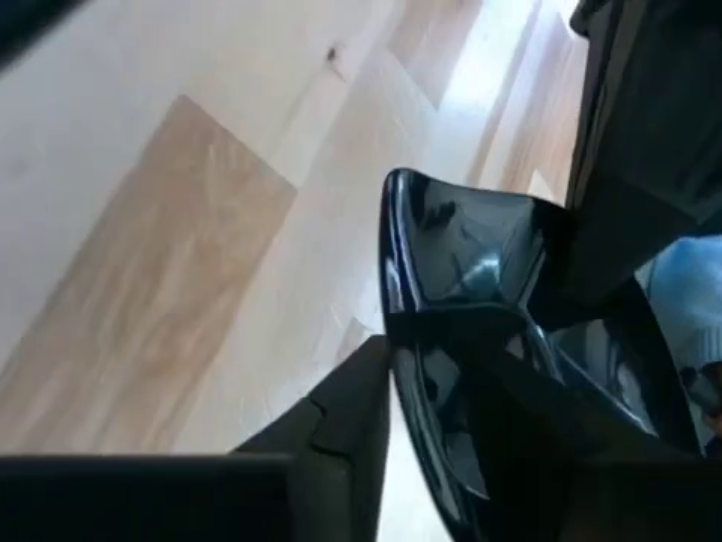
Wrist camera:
Question: please estimate depth for the spot at pixel column 507, row 276
A. 11.9 centimeters
B. 23.7 centimeters
C. 33.4 centimeters
D. 16.8 centimeters
Answer: A

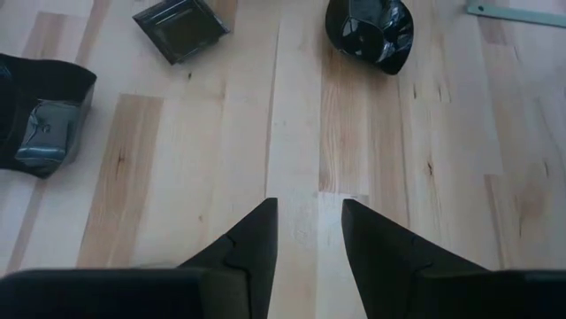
Question: please estimate depth for the spot at pixel column 377, row 299
A. 78.7 centimeters
B. 16.6 centimeters
C. 7.6 centimeters
D. 36.2 centimeters
Answer: C

